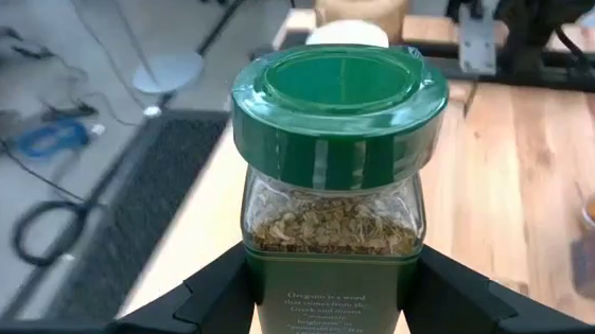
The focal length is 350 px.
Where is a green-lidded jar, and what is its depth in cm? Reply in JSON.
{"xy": [321, 138], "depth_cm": 5.5}
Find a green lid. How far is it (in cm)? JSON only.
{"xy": [362, 127], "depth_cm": 5.6}
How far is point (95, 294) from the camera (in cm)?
58.6
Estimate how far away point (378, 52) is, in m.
0.074
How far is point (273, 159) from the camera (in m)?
0.062
